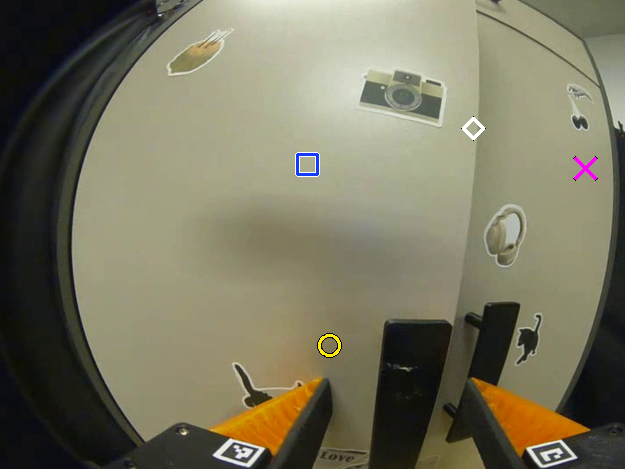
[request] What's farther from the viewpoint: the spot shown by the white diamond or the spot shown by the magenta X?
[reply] the spot shown by the magenta X
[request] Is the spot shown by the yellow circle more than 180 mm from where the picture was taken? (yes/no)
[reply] no
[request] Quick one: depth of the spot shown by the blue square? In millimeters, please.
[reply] 125 mm
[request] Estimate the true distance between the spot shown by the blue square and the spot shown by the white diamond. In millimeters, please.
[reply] 92 mm
